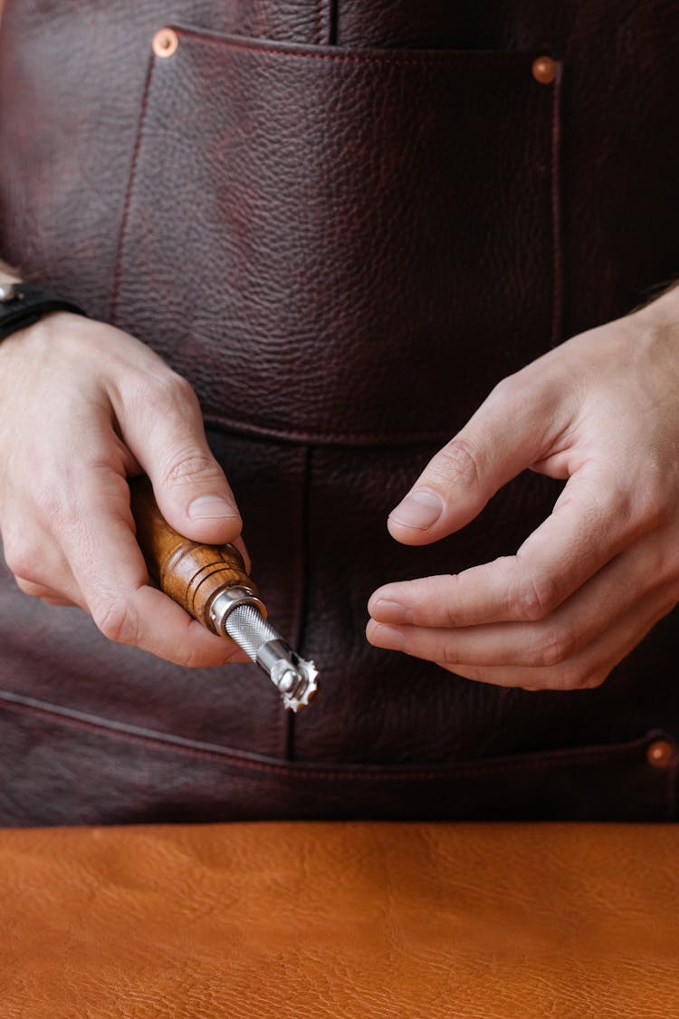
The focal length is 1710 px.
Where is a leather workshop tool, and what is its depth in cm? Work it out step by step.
Location: (219, 596)
Edges: (129, 482), (310, 698)
Size in pixels = √((310 - 129)² + (698 - 482)²) = 282 px
True size ≈ 10.3 cm
Depth = focal length × true size / size in pixels = 1710 × 10.3 / 282 = 62.5 cm
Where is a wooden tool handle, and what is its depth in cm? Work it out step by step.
Location: (185, 559)
Edges: (129, 479), (217, 593)
Size in pixels = √((217 - 129)² + (593 - 479)²) = 144 px
True size ≈ 5.4 cm
Depth = focal length × true size / size in pixels = 1710 × 5.4 / 144 = 64.1 cm
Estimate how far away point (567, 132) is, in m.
0.767
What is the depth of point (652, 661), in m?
0.810
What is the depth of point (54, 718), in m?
0.822
